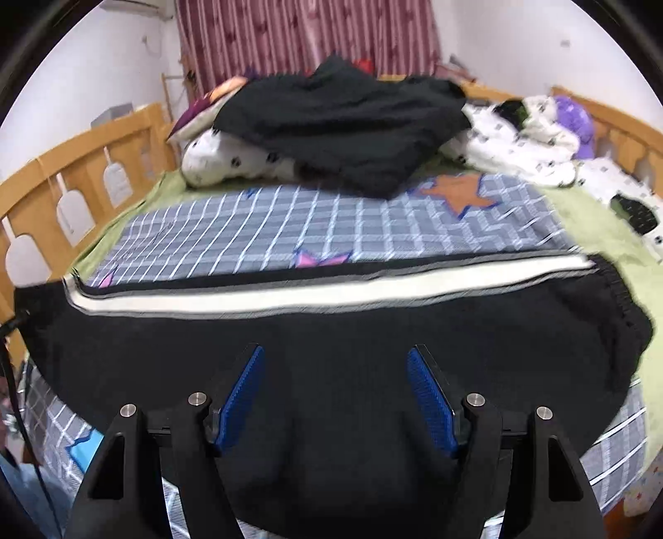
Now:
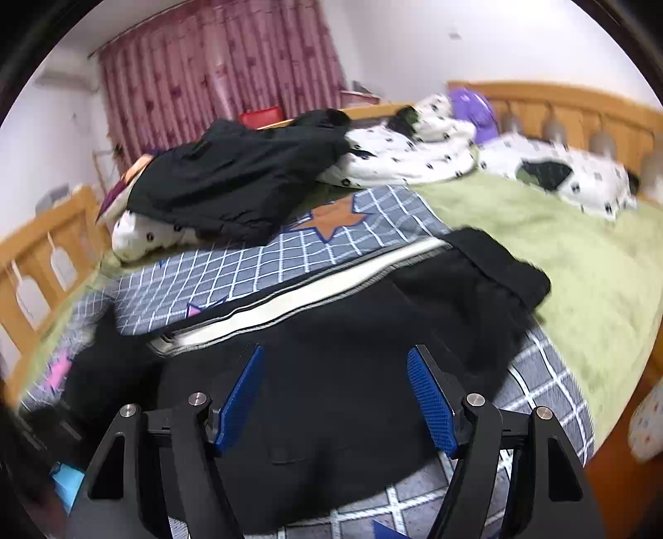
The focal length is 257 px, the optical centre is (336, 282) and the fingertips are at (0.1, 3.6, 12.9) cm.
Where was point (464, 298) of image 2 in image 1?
[604, 326]
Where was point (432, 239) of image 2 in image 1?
[580, 256]
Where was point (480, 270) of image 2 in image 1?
[617, 302]
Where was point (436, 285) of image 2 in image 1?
[587, 305]
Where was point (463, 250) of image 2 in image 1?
[607, 278]
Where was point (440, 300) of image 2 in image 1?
[588, 323]
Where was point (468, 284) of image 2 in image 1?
[609, 313]
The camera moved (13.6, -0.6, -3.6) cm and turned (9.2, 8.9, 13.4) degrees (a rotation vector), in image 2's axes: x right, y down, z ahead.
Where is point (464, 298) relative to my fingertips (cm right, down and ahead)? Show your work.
Match in image 1: (604, 326)
Lens distortion: too large to triangulate
Depth by eye ≈ 21.6 cm
Right of the camera ≈ 11.8 cm
Down from the camera ≈ 1.4 cm
From the fingertips = (right, down, depth) − fingertips = (11.8, 1.4, 21.6) − (0.1, 3.6, 12.9) = (11.7, -2.2, 8.7) cm
If I closed now, would that point be between the fingertips? no
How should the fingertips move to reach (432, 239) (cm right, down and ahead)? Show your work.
Match in image 1: (580, 256)
Lens distortion: too large to triangulate
Depth by eye ≈ 28.3 cm
Right of the camera ≈ 11.3 cm
Down from the camera ≈ -5.0 cm
From the fingertips = (right, down, depth) − fingertips = (11.3, -5.0, 28.3) − (0.1, 3.6, 12.9) = (11.2, -8.6, 15.4) cm
If I closed now, would that point be between the fingertips? no
